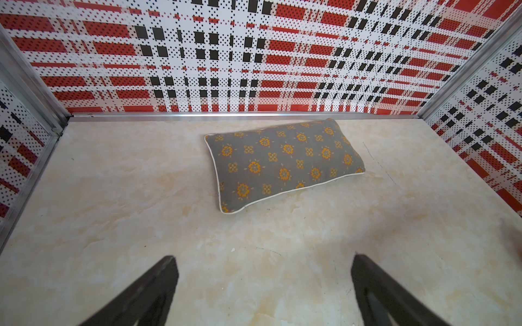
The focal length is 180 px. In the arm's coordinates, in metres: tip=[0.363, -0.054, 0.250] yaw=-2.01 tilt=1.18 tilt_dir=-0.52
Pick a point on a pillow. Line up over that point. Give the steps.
Pillow: pixel (270, 161)
Where the gripper would land: (234, 306)
Error right in the image ~ 0.049 m
Error up in the image ~ 0.220 m
Image right, in the arm's axes = (cos(yaw), sin(yaw)) = (cos(-2.01), sin(-2.01)) = (-0.425, -0.905)
Image up, in the arm's axes = (-sin(yaw), cos(yaw)) = (0.905, -0.425)
Move = error right * image right + error up * image up = 0.049 * (-0.425, -0.905) + 0.220 * (0.905, -0.425) = (0.178, -0.138) m
Goal = tip + move = (0.363, -0.054) + (0.178, -0.138) = (0.541, -0.192) m
Length of the move = sqrt(0.178**2 + (-0.138)**2) = 0.225 m
Lined up before moving (within 0.02 m)? 0.225 >= 0.02, so no
